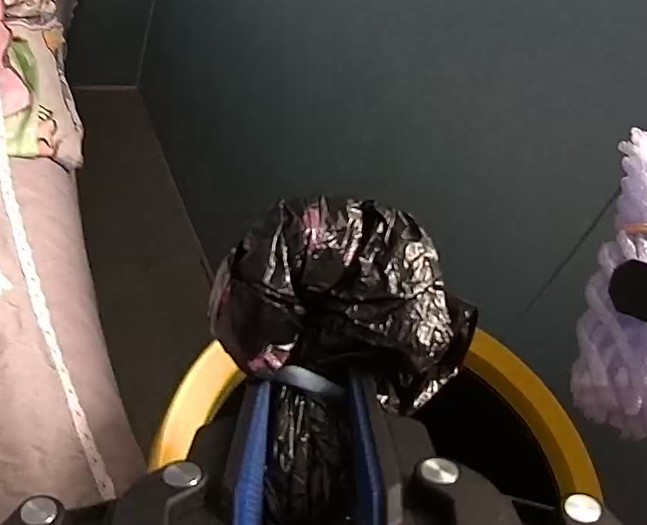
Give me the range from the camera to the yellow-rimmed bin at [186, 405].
~20.4 centimetres.

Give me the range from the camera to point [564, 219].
~36.4 centimetres.

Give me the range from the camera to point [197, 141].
~106.5 centimetres.

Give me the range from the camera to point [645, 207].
~15.2 centimetres.

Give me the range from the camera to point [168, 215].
~112.3 centimetres.

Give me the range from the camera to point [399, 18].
~49.2 centimetres.

